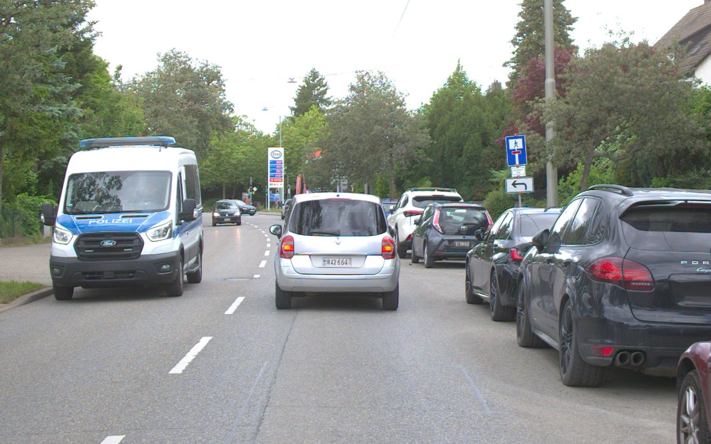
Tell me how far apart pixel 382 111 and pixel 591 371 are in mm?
56072

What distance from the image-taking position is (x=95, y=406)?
10186 millimetres

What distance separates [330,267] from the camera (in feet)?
56.6

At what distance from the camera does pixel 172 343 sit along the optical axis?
1442 centimetres

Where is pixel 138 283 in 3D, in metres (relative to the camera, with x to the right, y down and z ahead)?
(-3.36, 0.95, 21.34)

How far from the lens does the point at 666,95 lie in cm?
3024

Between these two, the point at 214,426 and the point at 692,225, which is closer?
the point at 214,426

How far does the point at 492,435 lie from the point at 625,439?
0.85 metres

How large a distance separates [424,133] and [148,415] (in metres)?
58.1

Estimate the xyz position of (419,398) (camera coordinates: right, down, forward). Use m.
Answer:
(0.48, 1.33, 10.41)

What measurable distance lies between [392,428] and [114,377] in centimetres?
358

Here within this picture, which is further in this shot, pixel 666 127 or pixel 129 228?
pixel 666 127

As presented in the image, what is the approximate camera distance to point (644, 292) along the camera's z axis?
34.1ft

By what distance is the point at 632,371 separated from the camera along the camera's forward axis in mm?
10600

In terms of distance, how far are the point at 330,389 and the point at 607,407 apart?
2.13 meters

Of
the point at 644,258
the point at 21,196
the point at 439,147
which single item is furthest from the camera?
the point at 439,147

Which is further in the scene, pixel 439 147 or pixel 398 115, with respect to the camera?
pixel 439 147

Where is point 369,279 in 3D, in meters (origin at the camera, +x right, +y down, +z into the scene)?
(0.18, 0.72, 17.37)

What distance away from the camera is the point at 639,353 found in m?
10.3

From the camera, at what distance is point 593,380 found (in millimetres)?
10882

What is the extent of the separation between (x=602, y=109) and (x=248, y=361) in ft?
64.8

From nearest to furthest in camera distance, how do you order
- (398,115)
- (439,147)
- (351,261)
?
(351,261) → (398,115) → (439,147)

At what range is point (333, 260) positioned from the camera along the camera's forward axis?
57.4ft
